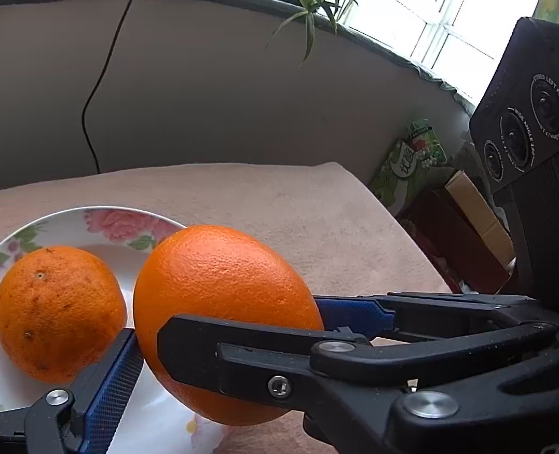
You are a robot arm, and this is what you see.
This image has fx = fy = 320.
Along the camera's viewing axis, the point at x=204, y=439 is twelve centimetres out.
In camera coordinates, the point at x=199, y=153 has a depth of forty-eight centimetres.
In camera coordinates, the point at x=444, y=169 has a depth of seventy-two centimetres.
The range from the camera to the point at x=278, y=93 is forty-eight centimetres.
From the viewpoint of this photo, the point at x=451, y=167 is seventy-three centimetres away.
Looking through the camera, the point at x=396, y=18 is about one hundred forty centimetres away.
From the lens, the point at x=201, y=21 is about thirty-three centimetres away.
